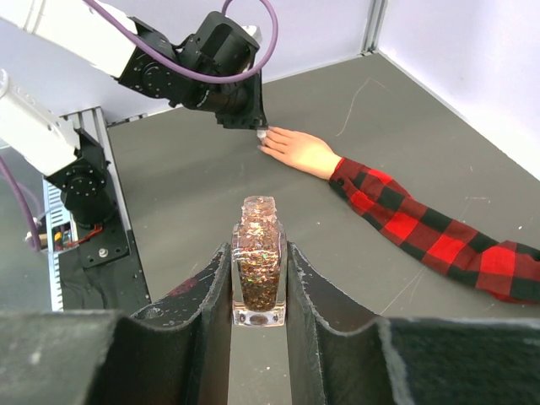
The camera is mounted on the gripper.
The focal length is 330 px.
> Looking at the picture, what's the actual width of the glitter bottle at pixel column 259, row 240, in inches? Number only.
0.8
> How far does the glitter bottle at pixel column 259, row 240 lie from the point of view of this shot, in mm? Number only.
119
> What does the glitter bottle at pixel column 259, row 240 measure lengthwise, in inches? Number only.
2.1
